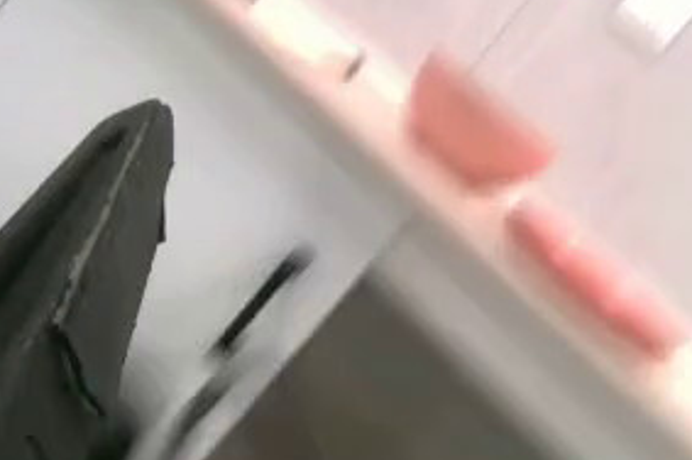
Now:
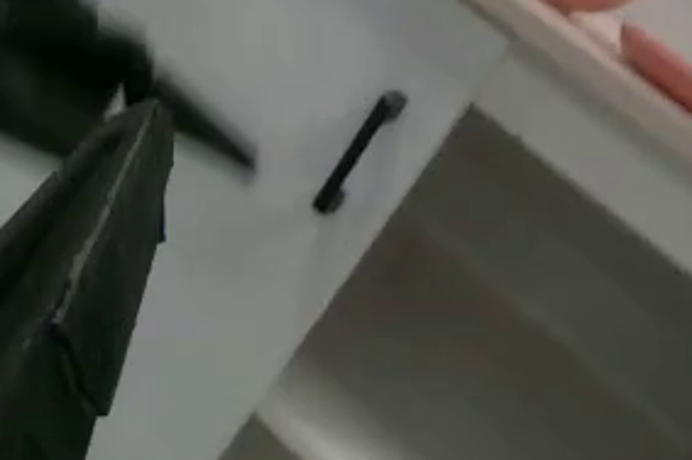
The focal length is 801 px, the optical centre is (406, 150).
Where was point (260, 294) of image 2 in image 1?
[147, 436]
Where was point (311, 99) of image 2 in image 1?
[220, 247]
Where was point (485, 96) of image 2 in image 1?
[383, 262]
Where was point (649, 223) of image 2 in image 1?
[523, 396]
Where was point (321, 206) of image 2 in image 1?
[218, 354]
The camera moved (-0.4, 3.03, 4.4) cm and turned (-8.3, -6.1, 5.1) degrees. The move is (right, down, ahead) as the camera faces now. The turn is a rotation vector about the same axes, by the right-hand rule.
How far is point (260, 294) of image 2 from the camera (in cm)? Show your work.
In image 1: (147, 436)
Lens distortion: small
Without the rotation = (147, 436) rotated by (8.3, 6.1, -5.1) degrees = (266, 322)
Shift in y = 322 - 294 = 28 px
Pixels from centre = 322 - 150 = 172 px
Depth = (focal length * move down - pixels from centre * move ahead) / shift = (801 * 3.03 - 172 * 4.4) / 28 = (2427.03 - 756.8) / 28 = 1670.23 / 28 = 59.7 cm
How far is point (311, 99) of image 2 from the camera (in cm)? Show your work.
In image 1: (220, 247)
Lens distortion: small
Without the rotation = (220, 247) rotated by (8.3, 6.1, -5.1) degrees = (313, 142)
Shift in y = 142 - 99 = 43 px
Pixels from centre = 142 - 150 = -8 px
Depth = (focal length * move down - pixels from centre * move ahead) / shift = (801 * 3.03 - (-8) * 4.4) / 43 = (2427.03 - (-35.2)) / 43 = 2462.23 / 43 = 57.3 cm
